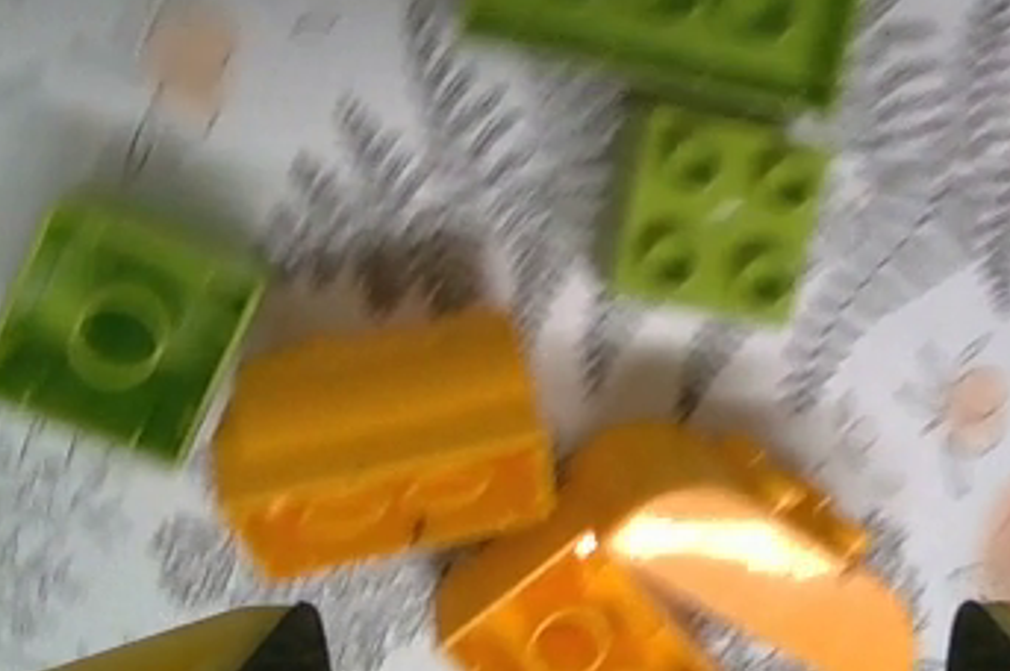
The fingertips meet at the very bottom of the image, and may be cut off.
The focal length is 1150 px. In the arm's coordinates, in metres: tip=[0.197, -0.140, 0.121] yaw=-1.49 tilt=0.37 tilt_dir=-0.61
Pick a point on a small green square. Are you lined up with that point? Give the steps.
Small green square: at (119, 325)
Where the gripper would land: (507, 387)
Offset right in the picture ≈ -0.054 m
Offset up in the picture ≈ 0.010 m
Picture right, in the arm's axes = (cos(yaw), sin(yaw)) = (cos(-1.49), sin(-1.49)) = (0.081, -0.997)
Picture up, in the arm's axes = (-sin(yaw), cos(yaw)) = (0.997, 0.081)
Move = offset right × picture right + offset up × picture up = -0.054 × (0.081, -0.997) + 0.010 × (0.997, 0.081) = (0.006, 0.055) m
New position = tip + move = (0.197, -0.140) + (0.006, 0.055) = (0.203, -0.085) m
Distance to move = √(0.006² + 0.055²) = 0.055 m
Lined up (within 0.02 m)? 0.055 ≥ 0.02, so no
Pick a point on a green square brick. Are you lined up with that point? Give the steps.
Green square brick: at (717, 210)
Where the gripper would land: (507, 387)
Offset right in the picture ≈ 0.037 m
Offset up in the picture ≈ 0.022 m
Picture right, in the arm's axes = (cos(yaw), sin(yaw)) = (cos(-1.49), sin(-1.49)) = (0.081, -0.997)
Picture up, in the arm's axes = (-sin(yaw), cos(yaw)) = (0.997, 0.081)
Move = offset right × picture right + offset up × picture up = 0.037 × (0.081, -0.997) + 0.022 × (0.997, 0.081) = (0.025, -0.035) m
New position = tip + move = (0.197, -0.140) + (0.025, -0.035) = (0.222, -0.175) m
Distance to move = √(0.025² + (-0.035)²) = 0.043 m
Lined up (within 0.02 m)? 0.043 ≥ 0.02, so no
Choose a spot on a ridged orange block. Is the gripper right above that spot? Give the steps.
Ridged orange block: at (381, 442)
Where the gripper would land: (507, 387)
Offset right in the picture ≈ -0.019 m
Offset up in the picture ≈ -0.007 m
Picture right, in the arm's axes = (cos(yaw), sin(yaw)) = (cos(-1.49), sin(-1.49)) = (0.081, -0.997)
Picture up, in the arm's axes = (-sin(yaw), cos(yaw)) = (0.997, 0.081)
Move = offset right × picture right + offset up × picture up = -0.019 × (0.081, -0.997) + (-0.007) × (0.997, 0.081) = (-0.009, 0.018) m
New position = tip + move = (0.197, -0.140) + (-0.009, 0.018) = (0.188, -0.122) m
Distance to move = √((-0.009)² + 0.018²) = 0.02012 m
Lined up (within 0.02 m)? 0.02012 ≥ 0.02, so no
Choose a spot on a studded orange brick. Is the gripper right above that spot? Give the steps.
Studded orange brick: at (587, 666)
Where the gripper would land: (507, 387)
Offset right in the picture ≈ 0.014 m
Offset up in the picture ≈ -0.053 m
Picture right, in the arm's axes = (cos(yaw), sin(yaw)) = (cos(-1.49), sin(-1.49)) = (0.081, -0.997)
Picture up, in the arm's axes = (-sin(yaw), cos(yaw)) = (0.997, 0.081)
Move = offset right × picture right + offset up × picture up = 0.014 × (0.081, -0.997) + (-0.053) × (0.997, 0.081) = (-0.052, -0.018) m
New position = tip + move = (0.197, -0.140) + (-0.052, -0.018) = (0.145, -0.158) m
Distance to move = √((-0.052)² + (-0.018)²) = 0.055 m
Lined up (within 0.02 m)? 0.055 ≥ 0.02, so no
